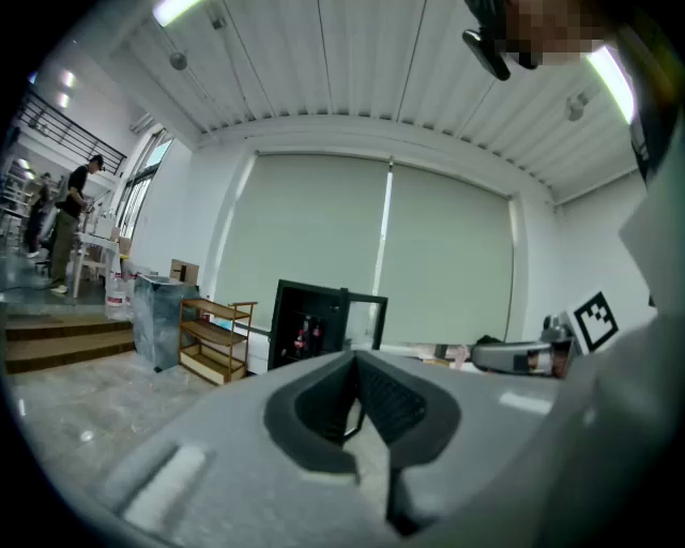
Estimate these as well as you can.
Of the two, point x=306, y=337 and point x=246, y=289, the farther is point x=246, y=289.
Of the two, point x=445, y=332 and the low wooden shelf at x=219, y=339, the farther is point x=445, y=332.
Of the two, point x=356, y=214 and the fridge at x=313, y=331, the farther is point x=356, y=214.
